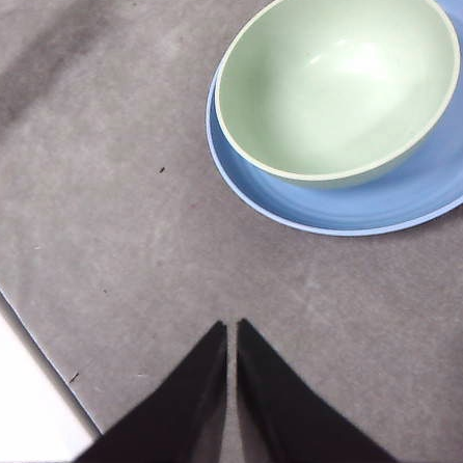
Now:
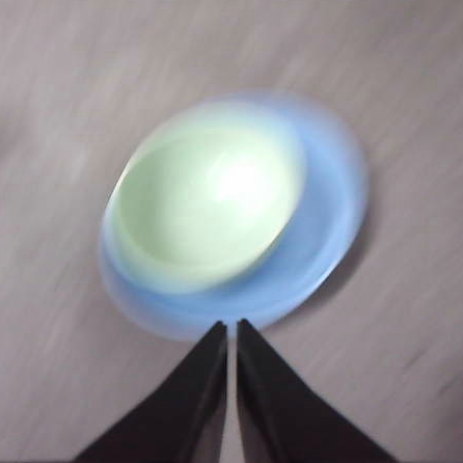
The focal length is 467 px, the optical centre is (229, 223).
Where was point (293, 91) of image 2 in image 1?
out of view
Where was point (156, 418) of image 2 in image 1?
on the gripper
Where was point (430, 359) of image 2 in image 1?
out of view
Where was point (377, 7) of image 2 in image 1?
out of view
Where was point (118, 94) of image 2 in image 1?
out of view
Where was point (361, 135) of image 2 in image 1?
out of view
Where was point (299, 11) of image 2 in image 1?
out of view
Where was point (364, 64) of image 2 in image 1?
out of view
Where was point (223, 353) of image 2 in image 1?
on the gripper
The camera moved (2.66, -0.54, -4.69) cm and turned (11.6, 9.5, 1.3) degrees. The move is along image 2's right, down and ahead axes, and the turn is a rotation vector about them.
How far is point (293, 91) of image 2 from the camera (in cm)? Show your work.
In image 1: out of view, so can't triangulate
Depth ~ 44.4 cm
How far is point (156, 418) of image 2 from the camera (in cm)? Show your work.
In image 1: it moves with the camera, so can't triangulate
Depth ~ 7.7 cm
